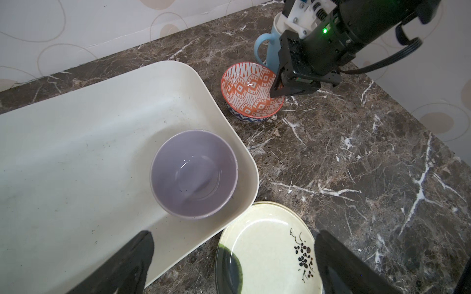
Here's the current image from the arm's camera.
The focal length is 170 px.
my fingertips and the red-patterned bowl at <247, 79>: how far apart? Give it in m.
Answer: 0.312 m
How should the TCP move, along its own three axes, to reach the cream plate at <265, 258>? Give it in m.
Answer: Right: 0.048 m, down: 0.158 m, forward: 0.086 m
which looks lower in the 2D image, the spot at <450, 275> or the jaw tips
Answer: The spot at <450, 275>
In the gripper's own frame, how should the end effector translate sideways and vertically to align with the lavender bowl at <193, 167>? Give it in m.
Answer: Left: 0.064 m, down: 0.065 m
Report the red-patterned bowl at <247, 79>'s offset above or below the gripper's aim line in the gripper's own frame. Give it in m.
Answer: Up: 0.050 m
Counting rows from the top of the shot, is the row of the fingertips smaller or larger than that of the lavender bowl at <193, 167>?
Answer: Larger
